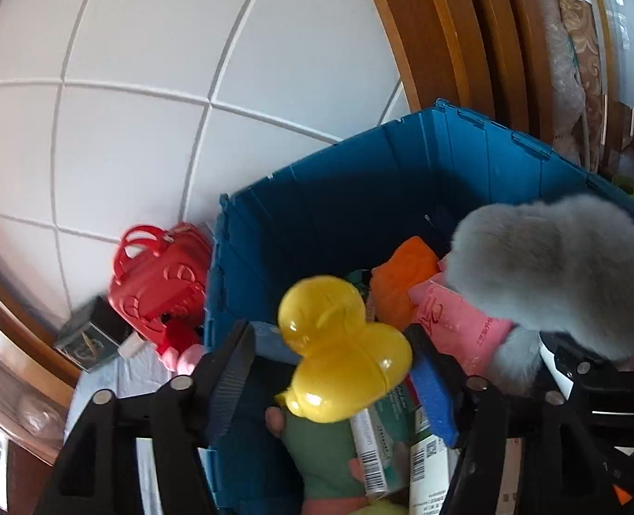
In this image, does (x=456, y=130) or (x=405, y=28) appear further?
(x=405, y=28)

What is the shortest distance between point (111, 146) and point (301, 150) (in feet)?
1.575

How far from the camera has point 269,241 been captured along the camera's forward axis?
1.544 ft

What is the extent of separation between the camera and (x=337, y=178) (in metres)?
0.447

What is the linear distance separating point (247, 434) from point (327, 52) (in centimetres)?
69.2

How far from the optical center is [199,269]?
58.0 cm

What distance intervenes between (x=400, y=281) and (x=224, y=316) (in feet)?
0.636

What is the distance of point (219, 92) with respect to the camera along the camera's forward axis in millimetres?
530

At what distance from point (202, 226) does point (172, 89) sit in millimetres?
359

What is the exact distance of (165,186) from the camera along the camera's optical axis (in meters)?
0.625

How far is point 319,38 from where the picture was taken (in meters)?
0.501

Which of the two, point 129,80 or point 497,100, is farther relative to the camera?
point 497,100

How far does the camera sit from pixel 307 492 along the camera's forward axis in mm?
159

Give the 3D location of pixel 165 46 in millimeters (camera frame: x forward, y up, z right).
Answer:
(427, 452, -332)

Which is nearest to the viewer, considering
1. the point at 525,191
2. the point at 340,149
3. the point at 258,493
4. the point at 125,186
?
the point at 258,493

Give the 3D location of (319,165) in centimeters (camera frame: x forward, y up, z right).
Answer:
(43.3, 14.3, 0.4)

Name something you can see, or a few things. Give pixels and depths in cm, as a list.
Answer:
- small dark box [88,338]: 65.9 cm
- white tile floor [140,77]: 45.1 cm

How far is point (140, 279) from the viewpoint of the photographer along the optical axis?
54.8cm
